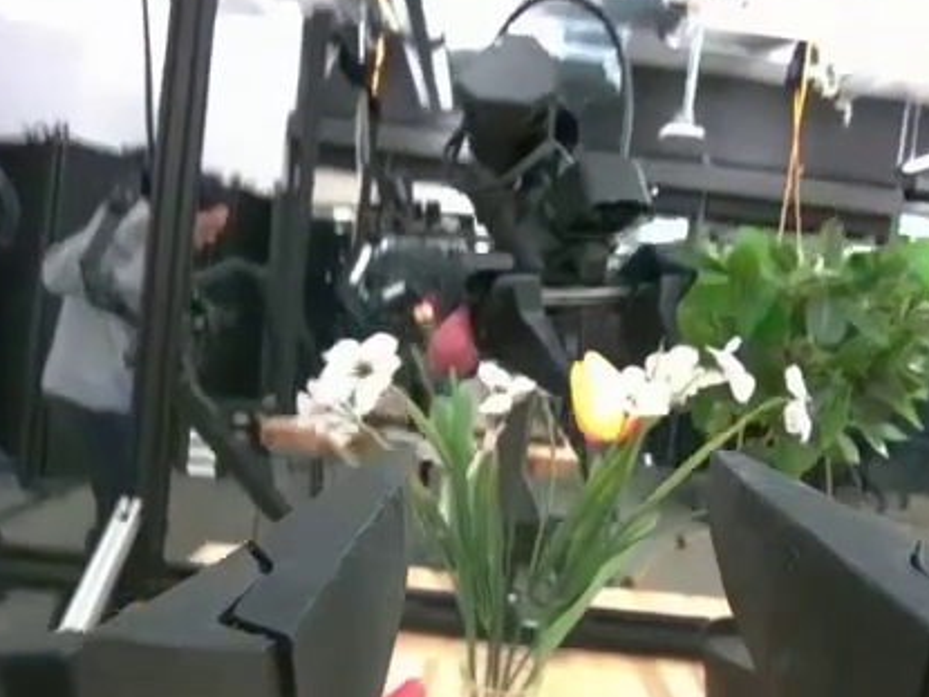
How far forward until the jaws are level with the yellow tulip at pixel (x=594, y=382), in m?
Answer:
Looks like 0.272 meters.
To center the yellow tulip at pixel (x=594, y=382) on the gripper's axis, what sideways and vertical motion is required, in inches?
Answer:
In gripper coordinates, pointing the fingers straight at the yellow tulip at pixel (x=594, y=382) calls for a shift of 1.4 inches to the right and 3.6 inches down.
